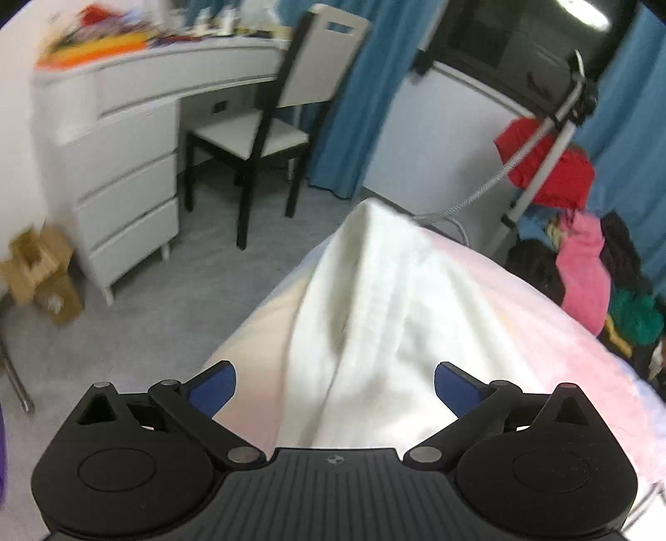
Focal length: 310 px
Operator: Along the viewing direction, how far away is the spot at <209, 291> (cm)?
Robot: 108.1 cm.
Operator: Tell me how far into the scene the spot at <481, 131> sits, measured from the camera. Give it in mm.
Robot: 1193 mm.
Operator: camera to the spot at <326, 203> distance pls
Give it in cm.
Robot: 163.4 cm.
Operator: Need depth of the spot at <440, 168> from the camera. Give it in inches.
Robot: 55.7 in.
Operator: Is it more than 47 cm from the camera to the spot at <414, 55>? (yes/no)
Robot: Yes.
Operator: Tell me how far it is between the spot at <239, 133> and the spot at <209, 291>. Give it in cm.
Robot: 62.4 cm.
